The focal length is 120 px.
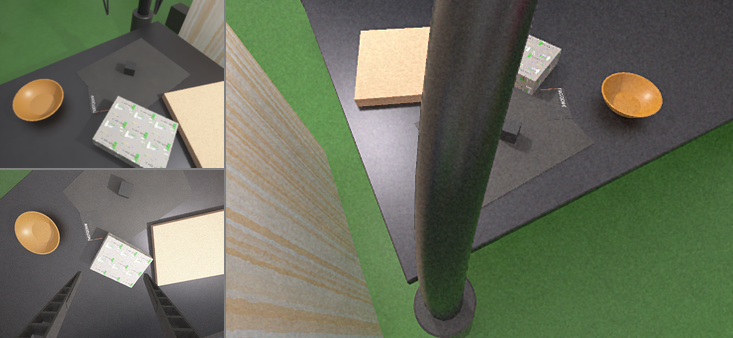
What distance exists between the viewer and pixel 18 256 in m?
0.402

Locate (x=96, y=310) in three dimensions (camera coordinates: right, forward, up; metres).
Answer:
(-0.068, 0.503, -0.241)

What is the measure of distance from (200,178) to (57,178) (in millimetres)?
385

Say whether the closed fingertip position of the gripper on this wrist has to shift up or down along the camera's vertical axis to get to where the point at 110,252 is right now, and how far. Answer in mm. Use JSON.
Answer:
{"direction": "up", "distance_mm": 28}

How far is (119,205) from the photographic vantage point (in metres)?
0.340

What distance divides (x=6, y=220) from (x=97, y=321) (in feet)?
1.664

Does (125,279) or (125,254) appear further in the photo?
(125,279)

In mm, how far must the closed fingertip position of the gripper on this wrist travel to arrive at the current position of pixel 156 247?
284

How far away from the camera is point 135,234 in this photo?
37.4 cm

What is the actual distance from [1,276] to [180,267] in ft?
2.102

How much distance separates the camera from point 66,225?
0.362 meters

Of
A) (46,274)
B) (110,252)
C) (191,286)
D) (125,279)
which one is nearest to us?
(110,252)

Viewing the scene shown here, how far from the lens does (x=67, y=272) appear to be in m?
0.427

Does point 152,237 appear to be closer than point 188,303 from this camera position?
Yes

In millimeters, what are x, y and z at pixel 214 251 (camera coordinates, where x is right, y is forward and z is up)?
(328, 378, 7)

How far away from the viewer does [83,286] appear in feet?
1.485

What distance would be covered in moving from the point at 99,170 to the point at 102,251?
0.212m

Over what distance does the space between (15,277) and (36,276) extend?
7.6 cm

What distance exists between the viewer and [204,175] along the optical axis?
12.37 inches

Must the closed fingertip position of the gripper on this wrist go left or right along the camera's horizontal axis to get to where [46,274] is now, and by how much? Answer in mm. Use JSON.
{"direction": "left", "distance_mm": 242}

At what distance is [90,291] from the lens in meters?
0.463

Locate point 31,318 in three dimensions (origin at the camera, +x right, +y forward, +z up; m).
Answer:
(-0.355, 0.517, -0.283)

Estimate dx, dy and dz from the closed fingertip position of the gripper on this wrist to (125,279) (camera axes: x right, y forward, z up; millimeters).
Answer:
(45, 263, -61)

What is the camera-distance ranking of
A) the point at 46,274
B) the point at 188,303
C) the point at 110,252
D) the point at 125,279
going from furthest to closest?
the point at 188,303, the point at 46,274, the point at 125,279, the point at 110,252

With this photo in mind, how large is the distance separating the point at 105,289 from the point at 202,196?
17.07 inches

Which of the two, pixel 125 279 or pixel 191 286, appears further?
pixel 191 286

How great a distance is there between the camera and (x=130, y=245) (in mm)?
365
